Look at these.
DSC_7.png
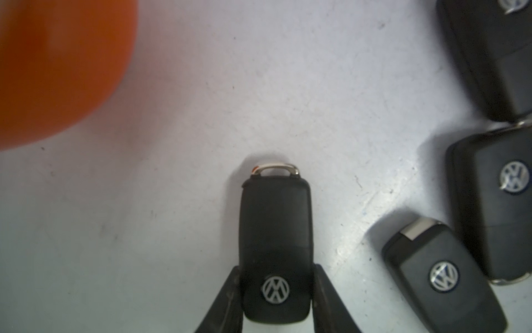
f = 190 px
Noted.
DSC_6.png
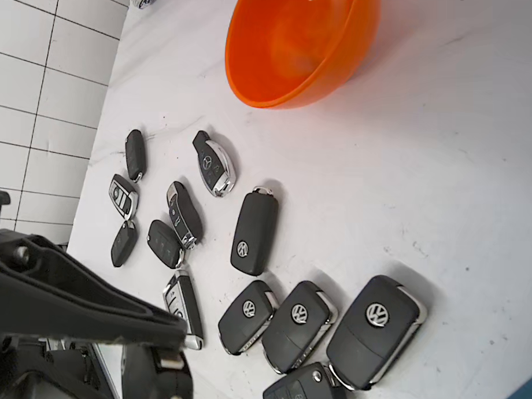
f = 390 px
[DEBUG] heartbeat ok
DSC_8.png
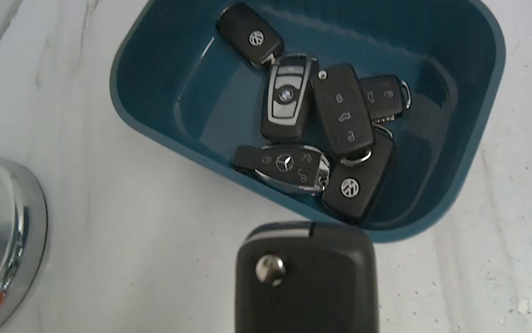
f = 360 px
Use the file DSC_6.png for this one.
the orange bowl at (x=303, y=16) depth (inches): 12.8
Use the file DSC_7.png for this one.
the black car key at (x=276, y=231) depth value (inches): 3.3
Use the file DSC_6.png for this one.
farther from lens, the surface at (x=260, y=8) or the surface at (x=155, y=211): surface at (x=155, y=211)
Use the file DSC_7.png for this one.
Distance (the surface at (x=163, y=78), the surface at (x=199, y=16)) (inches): 1.3
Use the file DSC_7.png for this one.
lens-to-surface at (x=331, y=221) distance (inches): 3.8
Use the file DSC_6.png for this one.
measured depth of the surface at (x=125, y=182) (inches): 20.7
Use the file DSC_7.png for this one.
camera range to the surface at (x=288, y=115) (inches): 3.6
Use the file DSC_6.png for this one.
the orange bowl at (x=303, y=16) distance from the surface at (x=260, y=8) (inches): 1.3
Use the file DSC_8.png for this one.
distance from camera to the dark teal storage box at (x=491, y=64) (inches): 7.5
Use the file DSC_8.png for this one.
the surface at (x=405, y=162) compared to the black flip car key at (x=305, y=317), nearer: black flip car key at (x=305, y=317)
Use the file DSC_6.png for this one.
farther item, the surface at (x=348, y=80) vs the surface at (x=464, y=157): surface at (x=348, y=80)
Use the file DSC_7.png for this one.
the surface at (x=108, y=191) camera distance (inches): 3.7
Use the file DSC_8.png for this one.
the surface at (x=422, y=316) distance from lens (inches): 8.6
